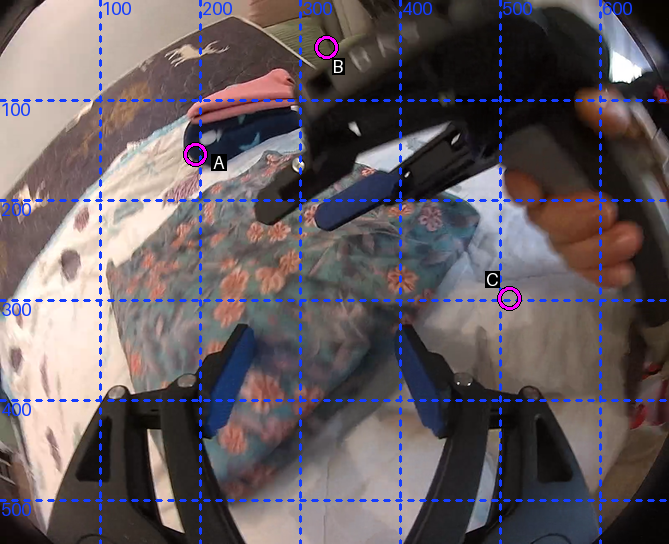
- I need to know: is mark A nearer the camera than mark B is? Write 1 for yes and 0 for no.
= 1
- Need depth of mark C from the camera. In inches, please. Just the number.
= 5.7
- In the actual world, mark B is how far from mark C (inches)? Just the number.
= 55.4
